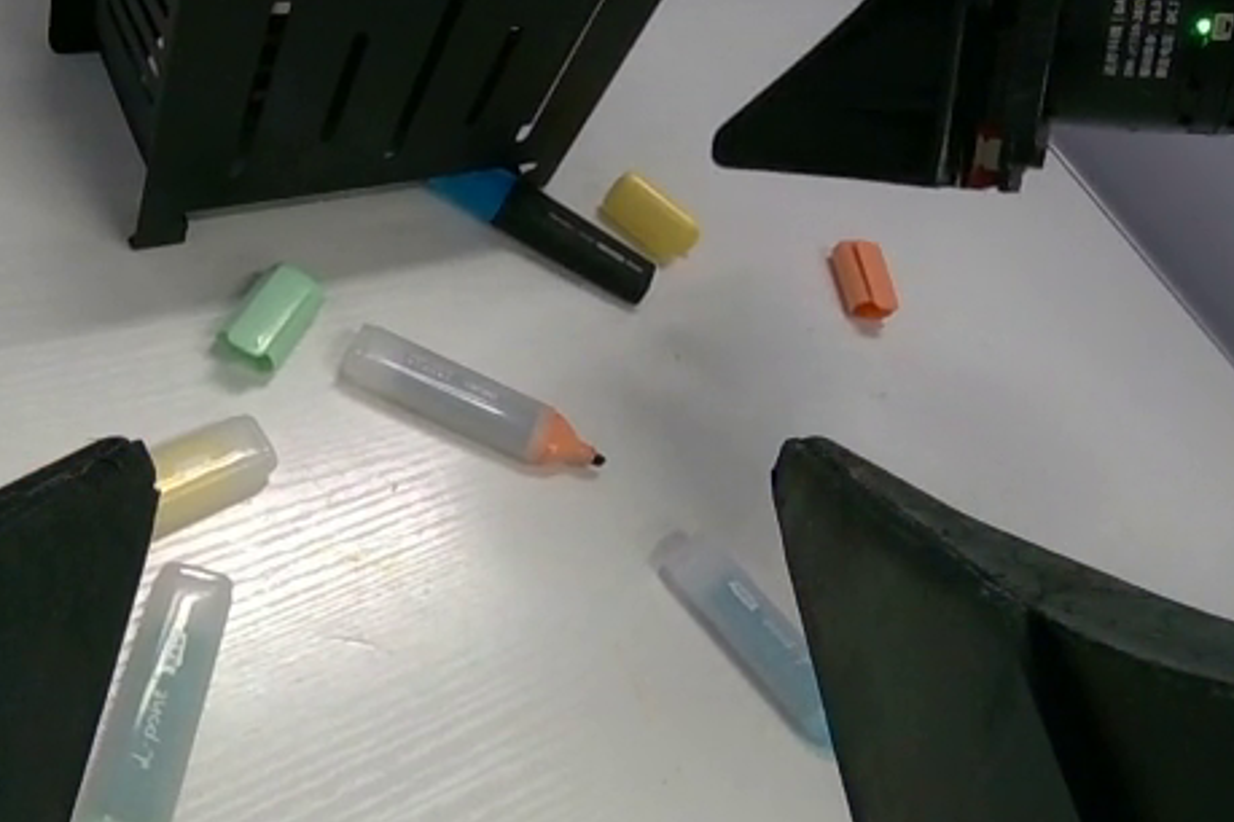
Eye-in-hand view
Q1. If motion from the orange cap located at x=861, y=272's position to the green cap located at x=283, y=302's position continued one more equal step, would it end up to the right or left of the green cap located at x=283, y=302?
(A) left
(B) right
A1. (A) left

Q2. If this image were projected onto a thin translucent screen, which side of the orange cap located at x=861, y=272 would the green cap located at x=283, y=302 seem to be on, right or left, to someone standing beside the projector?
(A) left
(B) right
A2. (A) left

